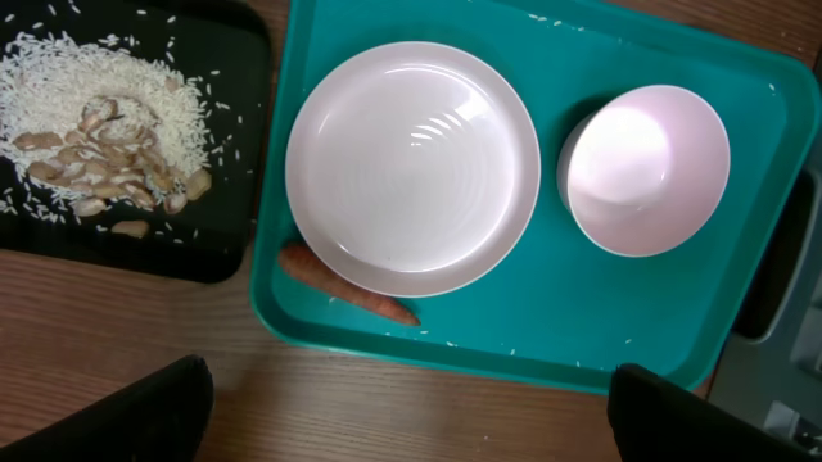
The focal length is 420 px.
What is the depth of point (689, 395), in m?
0.074
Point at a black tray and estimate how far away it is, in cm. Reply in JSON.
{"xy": [218, 31], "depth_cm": 28.7}
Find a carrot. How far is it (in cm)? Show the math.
Pixel: (301, 263)
Edges: (280, 250), (396, 321)
Apparent size = sqrt((396 - 280)^2 + (321 - 250)^2) = 136 px
Actual size: about 10.7 cm
Distance from the camera = focal length * actual size / apparent size = 420 * 10.7 / 136 = 33.0 cm
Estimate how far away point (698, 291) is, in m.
0.373
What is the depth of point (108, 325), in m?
0.337
